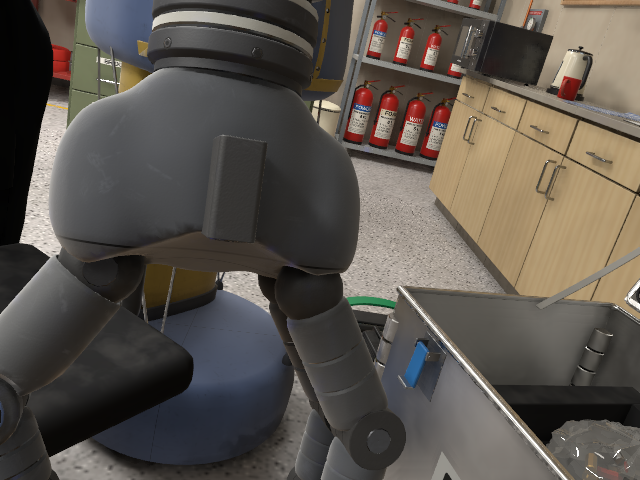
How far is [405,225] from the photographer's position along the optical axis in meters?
3.369

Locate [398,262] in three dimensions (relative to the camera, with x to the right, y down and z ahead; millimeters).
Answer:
(365, 105, 2796)

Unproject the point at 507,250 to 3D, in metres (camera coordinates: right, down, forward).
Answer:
(0.827, 0.046, 2.656)

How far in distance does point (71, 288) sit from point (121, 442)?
1196 millimetres

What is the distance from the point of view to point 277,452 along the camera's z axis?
56.03 inches

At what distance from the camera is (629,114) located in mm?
2501

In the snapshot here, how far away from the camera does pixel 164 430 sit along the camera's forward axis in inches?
49.21

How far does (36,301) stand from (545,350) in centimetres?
121.2

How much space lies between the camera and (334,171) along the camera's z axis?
0.706ft

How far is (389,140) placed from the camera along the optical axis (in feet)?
16.627

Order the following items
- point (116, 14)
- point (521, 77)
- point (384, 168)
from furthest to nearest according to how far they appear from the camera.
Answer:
point (384, 168) → point (521, 77) → point (116, 14)

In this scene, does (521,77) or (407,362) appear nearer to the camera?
(407,362)

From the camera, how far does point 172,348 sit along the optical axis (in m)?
0.850

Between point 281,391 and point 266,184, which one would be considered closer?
point 266,184

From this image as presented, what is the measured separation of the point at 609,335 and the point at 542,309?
0.175m

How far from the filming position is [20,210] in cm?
113.2

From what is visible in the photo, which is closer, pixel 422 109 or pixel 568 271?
pixel 568 271

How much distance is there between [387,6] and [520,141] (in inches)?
94.97

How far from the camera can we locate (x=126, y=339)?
844 mm

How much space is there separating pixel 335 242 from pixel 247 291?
1.984 metres

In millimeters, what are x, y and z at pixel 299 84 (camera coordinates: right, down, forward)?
(-7, -56, 216)

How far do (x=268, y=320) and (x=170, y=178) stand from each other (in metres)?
1.421

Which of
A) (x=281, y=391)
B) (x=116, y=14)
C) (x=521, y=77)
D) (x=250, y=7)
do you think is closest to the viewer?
(x=250, y=7)
